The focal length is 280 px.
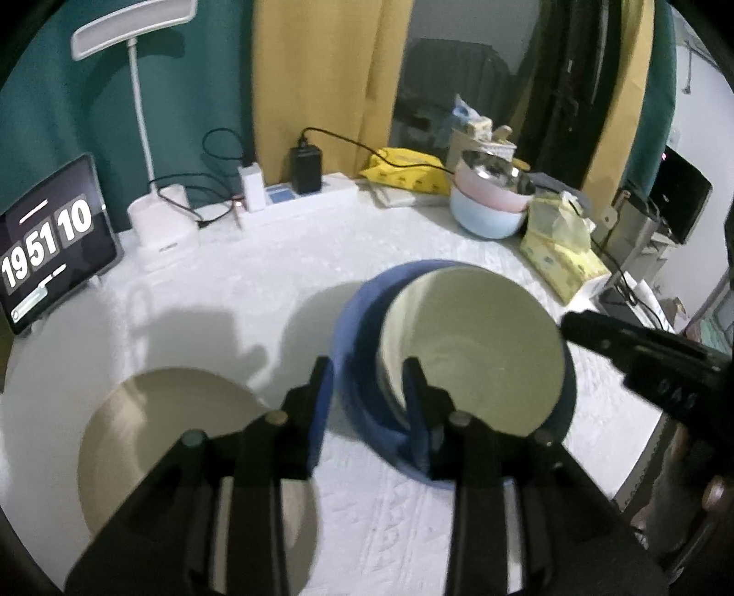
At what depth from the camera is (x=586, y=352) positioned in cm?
25.3

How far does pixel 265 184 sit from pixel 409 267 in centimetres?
31.7

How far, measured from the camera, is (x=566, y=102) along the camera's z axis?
60.6cm

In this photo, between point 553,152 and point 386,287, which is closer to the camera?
point 386,287

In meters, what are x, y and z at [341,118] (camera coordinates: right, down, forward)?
(-0.036, -0.270, 0.366)

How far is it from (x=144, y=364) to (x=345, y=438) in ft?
0.67

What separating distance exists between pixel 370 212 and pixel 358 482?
35.2cm

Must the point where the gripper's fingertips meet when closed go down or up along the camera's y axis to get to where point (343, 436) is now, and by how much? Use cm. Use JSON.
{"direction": "down", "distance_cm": 7.2}

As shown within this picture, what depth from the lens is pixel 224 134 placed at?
13.17 inches

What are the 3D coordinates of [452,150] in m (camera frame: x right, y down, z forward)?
(0.164, -0.274, 0.460)

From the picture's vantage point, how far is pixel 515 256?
364 mm

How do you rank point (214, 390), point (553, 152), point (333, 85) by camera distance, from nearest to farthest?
point (214, 390), point (333, 85), point (553, 152)

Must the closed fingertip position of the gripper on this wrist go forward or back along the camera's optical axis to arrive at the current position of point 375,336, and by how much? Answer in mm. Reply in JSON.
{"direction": "forward", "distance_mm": 51}

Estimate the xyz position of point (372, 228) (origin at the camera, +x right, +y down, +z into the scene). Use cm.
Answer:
(1.0, -9.4, 38.1)

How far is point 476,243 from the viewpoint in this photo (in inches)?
14.84

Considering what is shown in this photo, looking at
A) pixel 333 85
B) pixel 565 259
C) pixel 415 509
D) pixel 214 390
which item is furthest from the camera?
pixel 333 85

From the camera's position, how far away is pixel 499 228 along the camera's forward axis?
34.1cm

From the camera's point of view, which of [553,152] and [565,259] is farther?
[553,152]

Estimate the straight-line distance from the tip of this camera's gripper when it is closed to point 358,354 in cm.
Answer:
3.8

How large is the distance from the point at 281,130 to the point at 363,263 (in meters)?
0.23

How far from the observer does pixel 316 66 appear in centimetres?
28.0

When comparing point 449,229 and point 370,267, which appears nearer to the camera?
point 370,267

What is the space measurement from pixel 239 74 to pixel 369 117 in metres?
0.22

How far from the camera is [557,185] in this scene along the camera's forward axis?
41.8 cm

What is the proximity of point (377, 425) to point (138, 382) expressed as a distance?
184 mm

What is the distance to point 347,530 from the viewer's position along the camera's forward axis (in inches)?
5.68

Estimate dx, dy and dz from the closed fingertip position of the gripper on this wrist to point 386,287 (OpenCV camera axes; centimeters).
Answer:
(1.5, -4.1, 6.5)
